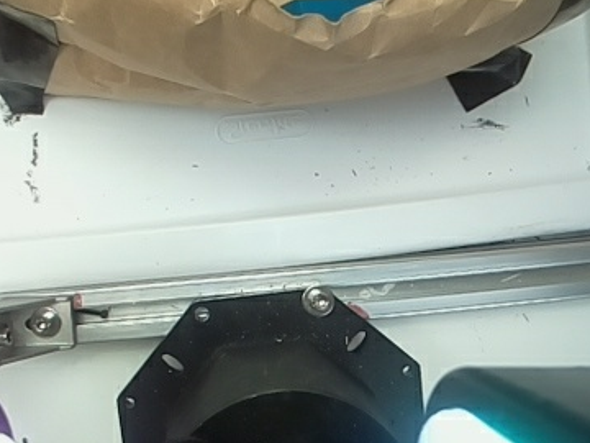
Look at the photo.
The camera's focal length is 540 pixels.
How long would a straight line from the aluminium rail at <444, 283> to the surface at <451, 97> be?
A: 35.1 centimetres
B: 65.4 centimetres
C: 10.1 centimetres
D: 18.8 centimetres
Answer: C
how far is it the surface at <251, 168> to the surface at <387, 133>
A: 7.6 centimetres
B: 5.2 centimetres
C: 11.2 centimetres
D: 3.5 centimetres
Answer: A
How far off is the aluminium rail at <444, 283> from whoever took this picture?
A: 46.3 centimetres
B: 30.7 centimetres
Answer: B
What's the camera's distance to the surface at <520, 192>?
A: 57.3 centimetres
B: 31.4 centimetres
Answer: B
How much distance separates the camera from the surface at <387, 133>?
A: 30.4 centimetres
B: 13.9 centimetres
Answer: A
